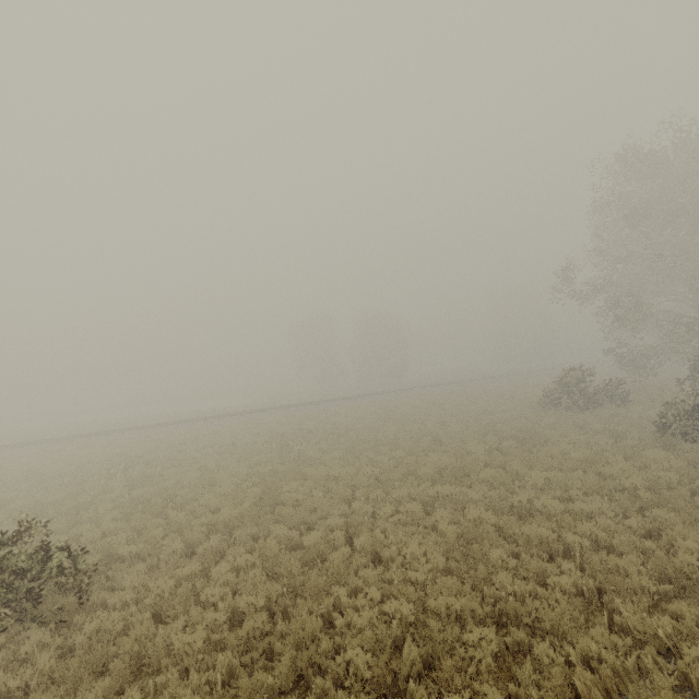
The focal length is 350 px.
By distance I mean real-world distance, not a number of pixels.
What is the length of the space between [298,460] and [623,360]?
2843 cm

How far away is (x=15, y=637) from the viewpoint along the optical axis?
6402mm

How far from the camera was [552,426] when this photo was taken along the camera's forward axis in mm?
18844

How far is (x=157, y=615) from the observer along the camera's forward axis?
23.7ft

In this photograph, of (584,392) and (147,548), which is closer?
(147,548)

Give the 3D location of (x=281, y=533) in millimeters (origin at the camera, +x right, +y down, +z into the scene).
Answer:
(-1781, 4801, 9117)

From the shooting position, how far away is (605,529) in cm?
833

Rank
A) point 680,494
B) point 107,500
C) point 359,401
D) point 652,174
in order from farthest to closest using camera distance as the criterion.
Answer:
point 359,401, point 652,174, point 107,500, point 680,494

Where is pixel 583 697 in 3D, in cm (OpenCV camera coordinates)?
(296, 440, 442)

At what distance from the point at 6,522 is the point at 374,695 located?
14571 millimetres

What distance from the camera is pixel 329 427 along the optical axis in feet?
76.3

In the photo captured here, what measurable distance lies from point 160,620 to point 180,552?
7.58ft

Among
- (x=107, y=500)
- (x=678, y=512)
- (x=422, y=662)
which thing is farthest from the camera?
(x=107, y=500)

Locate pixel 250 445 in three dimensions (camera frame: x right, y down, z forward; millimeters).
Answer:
(-5528, 5345, 19547)

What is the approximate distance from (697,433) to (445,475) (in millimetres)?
11056

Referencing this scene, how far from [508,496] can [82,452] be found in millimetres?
25398

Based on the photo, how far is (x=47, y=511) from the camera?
43.1 feet

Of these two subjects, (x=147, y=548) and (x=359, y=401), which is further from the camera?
(x=359, y=401)

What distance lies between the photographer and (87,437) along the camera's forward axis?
28078mm

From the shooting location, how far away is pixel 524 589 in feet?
21.6

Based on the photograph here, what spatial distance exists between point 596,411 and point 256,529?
1997 centimetres

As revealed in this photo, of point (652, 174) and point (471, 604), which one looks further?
point (652, 174)
